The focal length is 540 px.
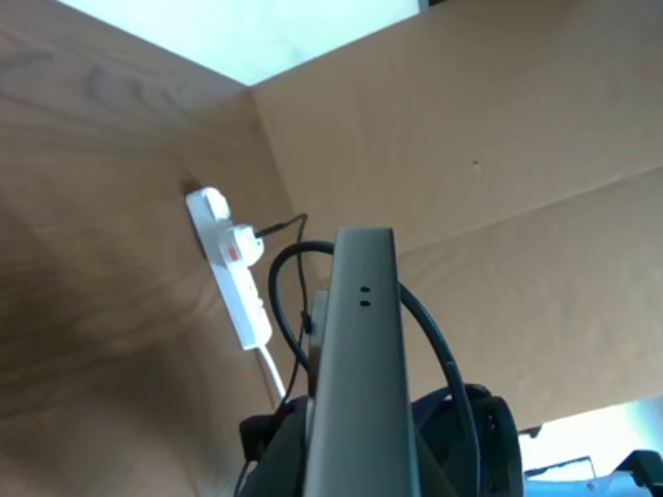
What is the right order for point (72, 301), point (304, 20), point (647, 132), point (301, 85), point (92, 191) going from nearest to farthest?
point (72, 301), point (92, 191), point (304, 20), point (647, 132), point (301, 85)

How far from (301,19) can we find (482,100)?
1.184 feet

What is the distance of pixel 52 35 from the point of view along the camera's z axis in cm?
51.7

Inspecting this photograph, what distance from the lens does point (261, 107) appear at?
1091mm

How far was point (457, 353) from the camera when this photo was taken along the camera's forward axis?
1048 millimetres

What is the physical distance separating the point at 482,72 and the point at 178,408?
0.776 meters

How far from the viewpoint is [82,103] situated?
0.530 meters

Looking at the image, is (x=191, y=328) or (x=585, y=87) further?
(x=585, y=87)

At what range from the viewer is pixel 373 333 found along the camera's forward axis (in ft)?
0.310

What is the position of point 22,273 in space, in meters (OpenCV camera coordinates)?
(-0.220, 0.018, 0.390)

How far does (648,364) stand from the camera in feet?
3.138

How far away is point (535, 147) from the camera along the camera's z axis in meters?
0.960

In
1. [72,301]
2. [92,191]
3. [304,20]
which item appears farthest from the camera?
[304,20]

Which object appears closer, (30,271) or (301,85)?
(30,271)

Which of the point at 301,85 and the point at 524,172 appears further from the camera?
the point at 301,85

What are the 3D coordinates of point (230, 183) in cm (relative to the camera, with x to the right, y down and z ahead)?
(-15.2, -9.8, 82.3)

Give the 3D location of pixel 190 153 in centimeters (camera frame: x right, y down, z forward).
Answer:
(-18.6, -12.5, 72.2)

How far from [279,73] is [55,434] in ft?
2.789

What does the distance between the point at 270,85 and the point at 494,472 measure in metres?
0.945

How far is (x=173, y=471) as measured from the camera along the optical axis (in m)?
0.472

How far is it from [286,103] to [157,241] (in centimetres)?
58.4

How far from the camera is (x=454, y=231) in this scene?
102.0cm

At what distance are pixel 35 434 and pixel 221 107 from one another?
25.64 inches
